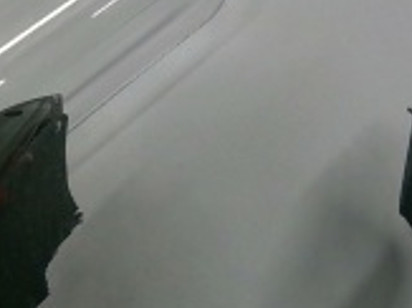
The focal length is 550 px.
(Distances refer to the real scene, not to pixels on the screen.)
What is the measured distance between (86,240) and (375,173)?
62 mm

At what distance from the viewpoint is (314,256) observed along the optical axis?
0.361 ft

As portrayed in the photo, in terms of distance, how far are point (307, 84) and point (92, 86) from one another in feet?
0.165

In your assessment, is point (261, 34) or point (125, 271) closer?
point (125, 271)

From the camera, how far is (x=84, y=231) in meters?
0.112

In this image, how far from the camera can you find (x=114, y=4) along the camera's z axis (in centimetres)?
13.8

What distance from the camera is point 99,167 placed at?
118mm

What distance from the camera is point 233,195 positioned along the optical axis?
0.115m

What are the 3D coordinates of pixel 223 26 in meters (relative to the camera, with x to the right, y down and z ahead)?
(0.004, -0.032, 0.136)

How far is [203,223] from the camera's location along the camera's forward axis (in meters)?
0.113

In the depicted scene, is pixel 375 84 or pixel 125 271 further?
pixel 375 84

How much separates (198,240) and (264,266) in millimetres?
14

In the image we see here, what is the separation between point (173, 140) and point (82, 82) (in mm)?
27

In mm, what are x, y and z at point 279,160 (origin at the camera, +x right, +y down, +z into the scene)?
(16, 1, 119)

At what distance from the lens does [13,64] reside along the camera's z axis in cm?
12.9

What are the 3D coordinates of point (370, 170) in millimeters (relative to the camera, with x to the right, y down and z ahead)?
(35, 3, 119)

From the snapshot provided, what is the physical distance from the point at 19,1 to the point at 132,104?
45mm

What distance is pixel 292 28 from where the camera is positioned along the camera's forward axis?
0.136m

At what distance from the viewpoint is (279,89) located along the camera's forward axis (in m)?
0.128
